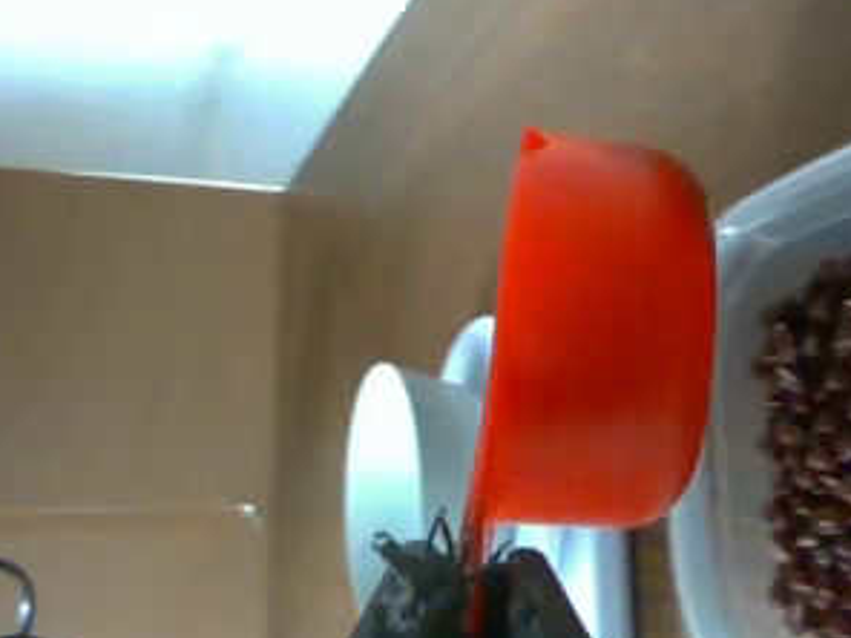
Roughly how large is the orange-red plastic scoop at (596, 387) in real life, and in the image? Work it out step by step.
True span ≈ 5.4 cm
Edge pixels: (577, 523), (631, 147)
Apparent span = sqrt((631 - 577)^2 + (523 - 147)^2) = 380 px
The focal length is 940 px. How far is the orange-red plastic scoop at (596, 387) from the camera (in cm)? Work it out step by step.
Distance from the camera = focal length * true span / apparent span = 940 * 5.4 / 380 = 13.4 cm
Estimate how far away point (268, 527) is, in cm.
117.5
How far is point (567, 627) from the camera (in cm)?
7.4
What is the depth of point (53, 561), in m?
1.090
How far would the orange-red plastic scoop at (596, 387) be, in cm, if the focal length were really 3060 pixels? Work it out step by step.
Distance from the camera = focal length * true span / apparent span = 3060 * 5.4 / 380 = 43.5 cm
